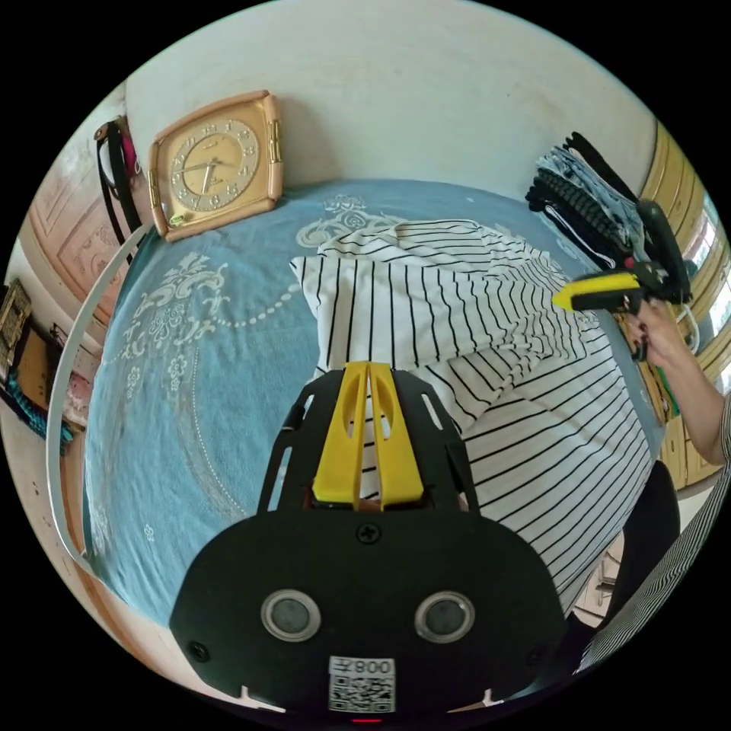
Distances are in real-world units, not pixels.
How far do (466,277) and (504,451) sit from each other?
0.279 m

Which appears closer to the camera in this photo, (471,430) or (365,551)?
(365,551)

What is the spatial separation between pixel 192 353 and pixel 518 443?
0.462 m

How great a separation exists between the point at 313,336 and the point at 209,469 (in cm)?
21.0

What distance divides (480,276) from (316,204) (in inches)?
16.79

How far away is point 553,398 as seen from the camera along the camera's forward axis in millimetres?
239

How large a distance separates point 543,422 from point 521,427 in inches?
1.58

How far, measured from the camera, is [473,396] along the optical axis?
230 mm

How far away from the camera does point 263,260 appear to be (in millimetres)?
339

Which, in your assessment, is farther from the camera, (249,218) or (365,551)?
(249,218)

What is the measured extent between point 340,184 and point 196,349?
60.1cm

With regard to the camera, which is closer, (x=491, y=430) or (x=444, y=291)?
(x=491, y=430)

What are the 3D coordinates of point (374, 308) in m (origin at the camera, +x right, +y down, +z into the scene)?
(0.009, -0.085, 0.275)

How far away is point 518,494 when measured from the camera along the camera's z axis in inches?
7.32

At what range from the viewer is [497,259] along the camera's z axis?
0.361 metres

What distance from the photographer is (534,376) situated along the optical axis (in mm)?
253

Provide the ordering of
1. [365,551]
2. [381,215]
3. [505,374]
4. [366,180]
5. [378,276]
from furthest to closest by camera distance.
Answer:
1. [366,180]
2. [381,215]
3. [378,276]
4. [505,374]
5. [365,551]

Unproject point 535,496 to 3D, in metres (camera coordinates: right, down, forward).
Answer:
(0.202, 0.149, 0.183)

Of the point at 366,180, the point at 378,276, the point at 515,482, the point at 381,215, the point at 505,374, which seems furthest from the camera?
the point at 366,180

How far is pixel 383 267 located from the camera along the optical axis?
31.7 centimetres

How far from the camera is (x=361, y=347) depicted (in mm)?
244

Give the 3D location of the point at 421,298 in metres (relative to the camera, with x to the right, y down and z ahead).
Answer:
(0.078, -0.106, 0.292)

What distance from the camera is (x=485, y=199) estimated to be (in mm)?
513
